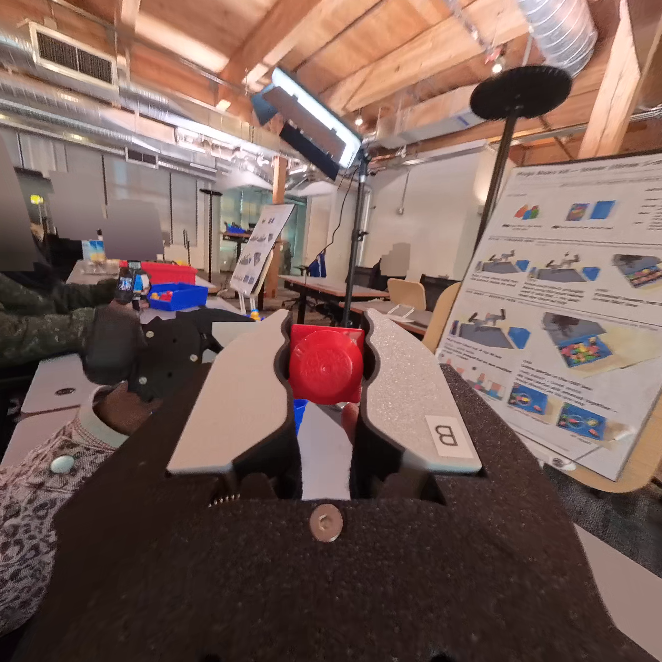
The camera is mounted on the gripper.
Query: Given the spot at (584, 246) and the spot at (69, 482), return the one farther from the camera.
A. the spot at (584, 246) B. the spot at (69, 482)
Result: A
Query: Depth to the spot at (533, 482), please.
A. 9.4 cm B. 6.1 cm C. 22.8 cm D. 14.7 cm
Result: B
Query: Estimate the camera's range to the spot at (649, 618).
A. 35.4 cm B. 18.5 cm
Result: A
Query: What's the distance to the spot at (525, 138) from the camera position?
A. 384.2 cm B. 696.8 cm
Result: A
Query: Judging from the image, how far is the spot at (528, 204) from the spot at (525, 138)?
A. 1164.7 cm B. 305.1 cm C. 745.3 cm D. 476.9 cm
Result: D
Query: How far into the scene is the spot at (392, 147), counting from the camera?
A. 151.6 cm B. 394.5 cm C. 244.6 cm D. 636.4 cm
Result: B
Query: Measure the straight-line distance from the spot at (533, 482) to the spot at (69, 482).
A. 35.7 cm B. 21.2 cm
Result: A
Query: Estimate the distance between the camera and the spot at (528, 204).
A. 48.2 cm B. 98.0 cm C. 199.0 cm
Result: A
